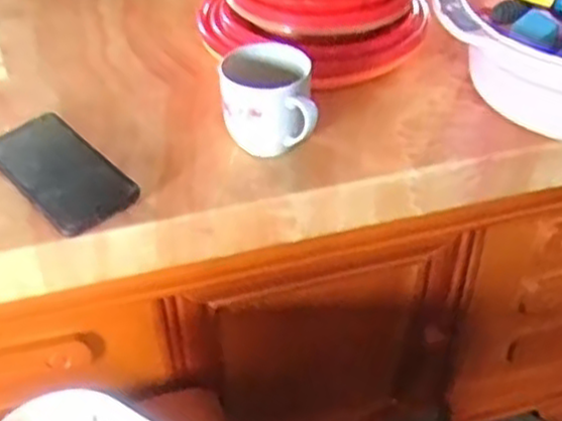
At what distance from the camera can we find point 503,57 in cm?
68.8

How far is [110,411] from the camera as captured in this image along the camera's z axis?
66.4 cm

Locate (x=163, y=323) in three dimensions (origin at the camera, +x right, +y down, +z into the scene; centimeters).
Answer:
(-11.5, 11.2, 77.5)

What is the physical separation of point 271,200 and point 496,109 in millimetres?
239

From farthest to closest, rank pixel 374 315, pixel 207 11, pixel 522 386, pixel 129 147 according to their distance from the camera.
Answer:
1. pixel 522 386
2. pixel 374 315
3. pixel 207 11
4. pixel 129 147

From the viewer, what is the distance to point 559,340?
99.4cm

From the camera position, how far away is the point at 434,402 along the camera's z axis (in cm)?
102.2

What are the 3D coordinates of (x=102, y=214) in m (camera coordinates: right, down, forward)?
(-0.146, 0.003, 0.643)

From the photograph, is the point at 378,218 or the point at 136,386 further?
the point at 136,386

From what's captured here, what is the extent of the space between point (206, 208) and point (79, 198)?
105 millimetres

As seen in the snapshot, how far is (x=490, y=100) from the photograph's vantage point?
29.07 inches

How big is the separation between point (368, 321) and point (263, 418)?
8.79 inches

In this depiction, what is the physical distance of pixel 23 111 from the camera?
0.785 meters

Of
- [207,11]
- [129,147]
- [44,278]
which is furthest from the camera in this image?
[207,11]

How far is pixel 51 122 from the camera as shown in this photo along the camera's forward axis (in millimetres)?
726

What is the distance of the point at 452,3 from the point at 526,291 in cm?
36.9

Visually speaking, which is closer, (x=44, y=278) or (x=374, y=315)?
(x=44, y=278)

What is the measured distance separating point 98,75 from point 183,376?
330 mm

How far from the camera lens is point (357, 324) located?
0.922 metres

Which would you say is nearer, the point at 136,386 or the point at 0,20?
the point at 136,386

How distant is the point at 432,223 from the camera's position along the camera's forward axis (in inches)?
30.11

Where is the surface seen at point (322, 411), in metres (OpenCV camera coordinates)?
(0.054, 0.263, 1.031)

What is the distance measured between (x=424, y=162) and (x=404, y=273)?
189 millimetres
